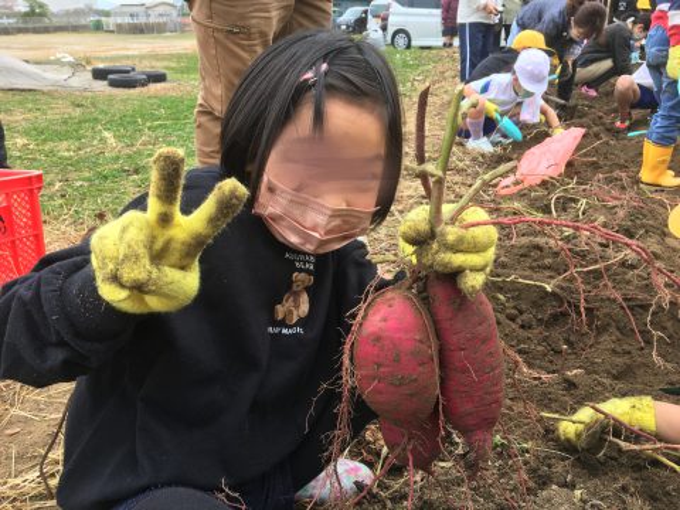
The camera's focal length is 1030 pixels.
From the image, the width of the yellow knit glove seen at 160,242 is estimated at 0.086 m.
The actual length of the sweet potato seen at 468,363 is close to 0.189 m.
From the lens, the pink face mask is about 1.048 m away.
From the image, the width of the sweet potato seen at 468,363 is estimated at 0.063 m.
